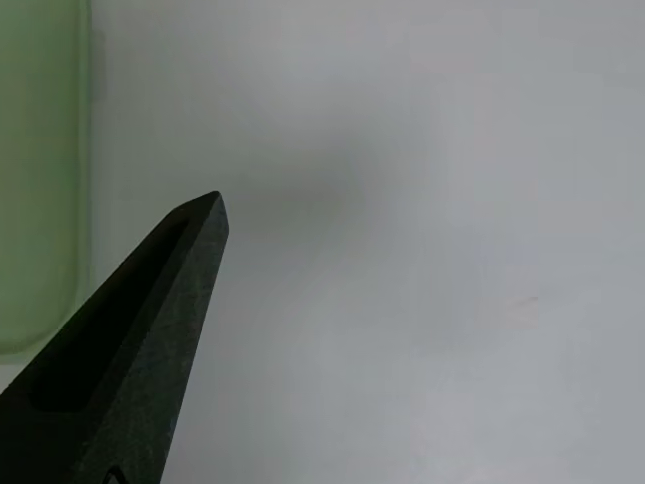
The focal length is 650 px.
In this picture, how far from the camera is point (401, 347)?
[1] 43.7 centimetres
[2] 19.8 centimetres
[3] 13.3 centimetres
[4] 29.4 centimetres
[4] 29.4 centimetres
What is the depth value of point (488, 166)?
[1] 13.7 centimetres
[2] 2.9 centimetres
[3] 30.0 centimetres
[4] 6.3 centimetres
[3] 30.0 centimetres
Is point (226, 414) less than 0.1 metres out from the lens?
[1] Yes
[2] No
[2] No
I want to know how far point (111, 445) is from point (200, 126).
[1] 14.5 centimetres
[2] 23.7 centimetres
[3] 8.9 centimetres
[2] 23.7 centimetres
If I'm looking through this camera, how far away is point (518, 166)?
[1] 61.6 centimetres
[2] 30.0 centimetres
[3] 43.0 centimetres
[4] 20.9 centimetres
[2] 30.0 centimetres
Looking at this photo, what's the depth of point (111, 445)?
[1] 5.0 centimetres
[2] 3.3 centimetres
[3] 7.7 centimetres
[3] 7.7 centimetres
